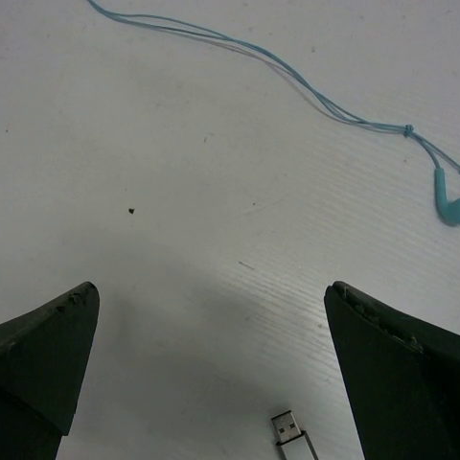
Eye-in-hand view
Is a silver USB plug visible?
yep
